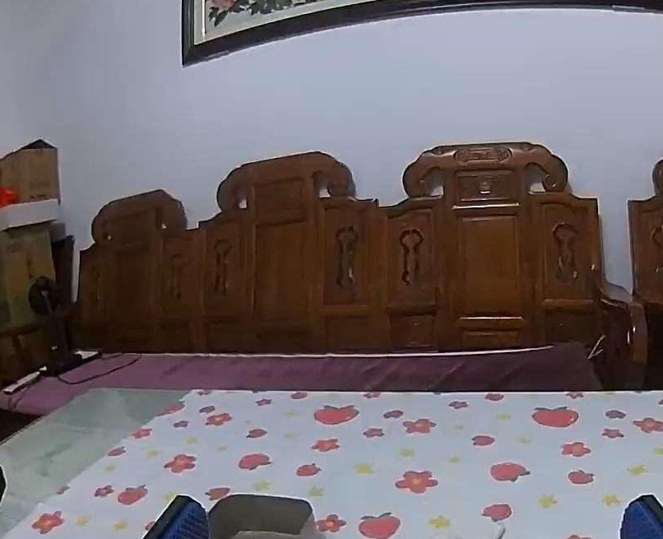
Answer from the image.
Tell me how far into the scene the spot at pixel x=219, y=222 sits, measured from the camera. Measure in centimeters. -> 188.6 cm.
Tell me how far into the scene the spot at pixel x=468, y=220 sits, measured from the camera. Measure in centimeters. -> 155.5 cm.
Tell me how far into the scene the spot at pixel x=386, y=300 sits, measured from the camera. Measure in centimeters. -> 162.1 cm.
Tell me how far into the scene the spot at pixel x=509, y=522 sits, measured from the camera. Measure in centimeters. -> 49.9 cm.
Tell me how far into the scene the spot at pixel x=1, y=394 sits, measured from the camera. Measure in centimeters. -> 159.2 cm.
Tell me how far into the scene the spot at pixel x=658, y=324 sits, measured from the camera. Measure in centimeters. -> 99.1 cm.
